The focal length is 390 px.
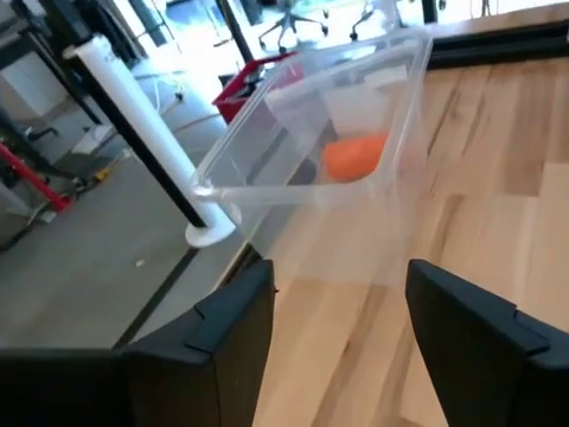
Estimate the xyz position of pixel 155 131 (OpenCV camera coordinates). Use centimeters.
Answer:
(-50.7, -32.6, 154.3)

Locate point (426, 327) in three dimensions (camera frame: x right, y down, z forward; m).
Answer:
(0.034, 0.028, 0.091)

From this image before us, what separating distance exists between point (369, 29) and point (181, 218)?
6.698ft

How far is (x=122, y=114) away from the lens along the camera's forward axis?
145.6 centimetres

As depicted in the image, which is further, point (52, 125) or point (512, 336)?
point (52, 125)

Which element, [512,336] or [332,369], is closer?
[512,336]

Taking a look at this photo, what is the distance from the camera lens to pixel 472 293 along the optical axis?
8.2cm

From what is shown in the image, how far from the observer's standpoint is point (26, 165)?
279.5cm

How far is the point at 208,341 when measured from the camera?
0.211 feet

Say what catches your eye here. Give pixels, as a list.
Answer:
- box [311,119]

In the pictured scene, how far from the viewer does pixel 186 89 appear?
3.437 metres

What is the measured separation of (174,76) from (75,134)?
1069 mm

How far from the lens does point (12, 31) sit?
2375mm

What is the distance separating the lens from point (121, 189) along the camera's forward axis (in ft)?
8.159

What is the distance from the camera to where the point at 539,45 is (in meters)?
0.526

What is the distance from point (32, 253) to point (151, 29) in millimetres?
2683

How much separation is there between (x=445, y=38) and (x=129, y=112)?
118.4cm
